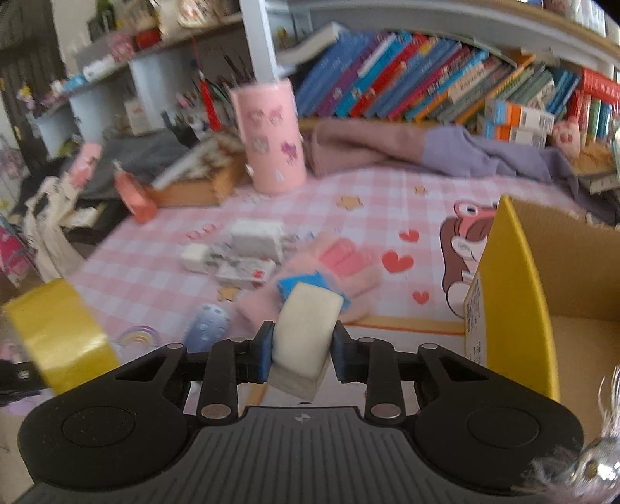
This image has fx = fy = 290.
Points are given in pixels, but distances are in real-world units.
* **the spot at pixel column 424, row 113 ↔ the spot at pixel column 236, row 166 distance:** 15.1 in.
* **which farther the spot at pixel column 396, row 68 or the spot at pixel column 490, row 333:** The spot at pixel column 396, row 68.
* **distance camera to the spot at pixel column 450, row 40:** 14.5 in.
